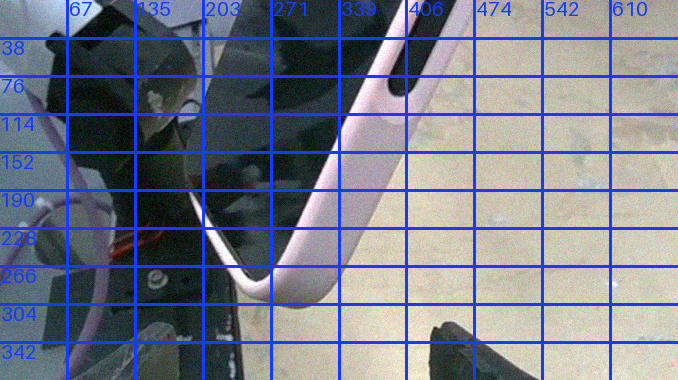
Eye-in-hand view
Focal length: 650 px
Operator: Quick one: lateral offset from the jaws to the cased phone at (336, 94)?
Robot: Right by 0.6 centimeters
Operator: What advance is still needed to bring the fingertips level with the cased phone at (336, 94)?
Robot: Approximately 0.6 centimeters
